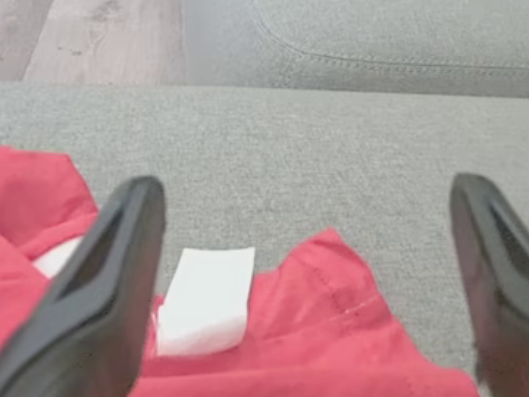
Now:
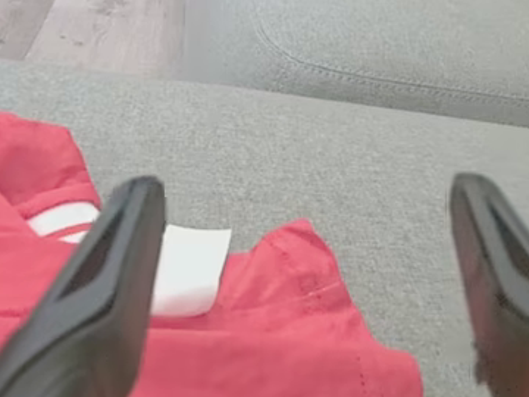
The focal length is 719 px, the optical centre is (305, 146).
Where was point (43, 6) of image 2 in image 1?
[37, 19]
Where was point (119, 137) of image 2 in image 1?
[125, 155]
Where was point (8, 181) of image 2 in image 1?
[8, 220]
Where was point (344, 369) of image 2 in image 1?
out of view
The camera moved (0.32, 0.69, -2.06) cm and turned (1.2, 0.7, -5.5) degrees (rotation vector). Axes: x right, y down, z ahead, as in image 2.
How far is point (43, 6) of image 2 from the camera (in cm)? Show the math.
Match in image 1: (37, 19)
Lens distortion: small
Corrected for the turn = (37, 19) rotated by (-1.2, -0.7, 5.5) degrees = (41, 8)
Shift in x = 41 - 43 = -2 px, too small to triangulate
Depth by eye ≈ 144.6 cm
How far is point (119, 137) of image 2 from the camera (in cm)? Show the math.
Match in image 1: (125, 155)
Lens distortion: small
Corrected for the turn = (125, 155) rotated by (-1.2, -0.7, 5.5) degrees = (115, 152)
Shift in y = 152 - 137 = 15 px
Pixels from centre = 152 - 146 = 6 px
Depth = (focal length * move down - pixels from centre * move ahead) / shift = (719 * 0.69 - 6 * (-2.06)) / 15 = (496.11 - (-12.36)) / 15 = 508.47 / 15 = 33.9 cm
